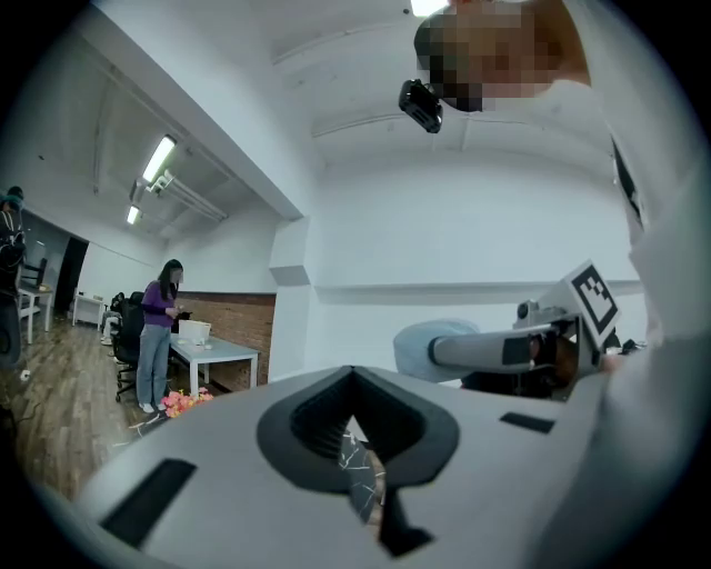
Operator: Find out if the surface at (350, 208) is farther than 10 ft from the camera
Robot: nope
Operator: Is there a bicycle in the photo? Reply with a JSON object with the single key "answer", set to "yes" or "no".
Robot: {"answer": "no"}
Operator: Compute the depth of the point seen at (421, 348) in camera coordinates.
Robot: around 0.4 ft
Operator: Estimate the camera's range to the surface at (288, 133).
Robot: around 3.8 ft
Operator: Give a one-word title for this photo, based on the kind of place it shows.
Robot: Workspace
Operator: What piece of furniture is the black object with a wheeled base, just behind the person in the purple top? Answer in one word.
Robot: Chair
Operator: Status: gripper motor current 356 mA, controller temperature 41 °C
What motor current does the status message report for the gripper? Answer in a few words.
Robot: 356 mA
